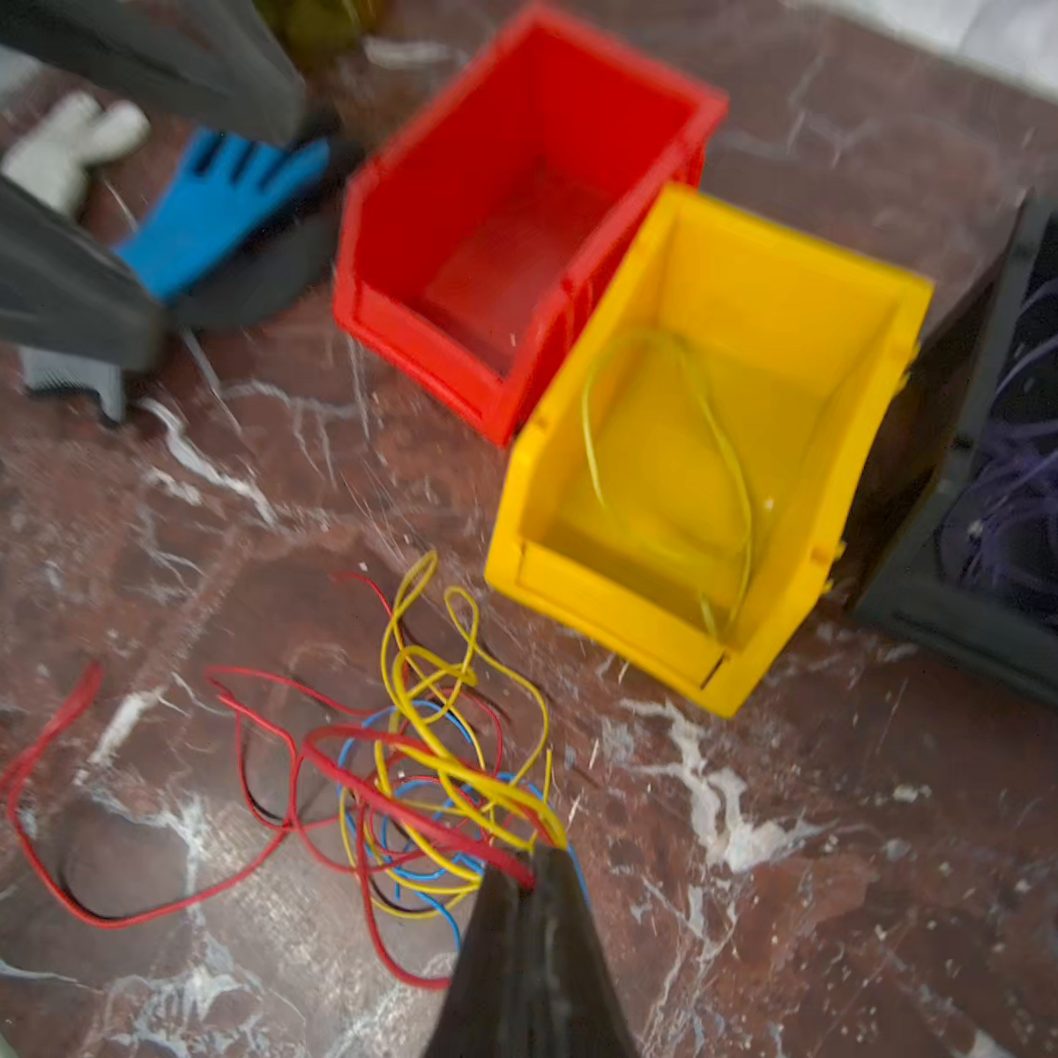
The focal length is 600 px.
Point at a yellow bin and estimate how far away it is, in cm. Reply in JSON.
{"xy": [730, 376], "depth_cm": 32.3}
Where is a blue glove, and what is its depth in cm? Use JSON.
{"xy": [242, 182], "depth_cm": 35.7}
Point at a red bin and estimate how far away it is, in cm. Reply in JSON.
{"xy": [501, 204], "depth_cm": 36.6}
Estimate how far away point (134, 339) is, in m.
0.096
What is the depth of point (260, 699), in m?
0.290
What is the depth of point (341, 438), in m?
0.330
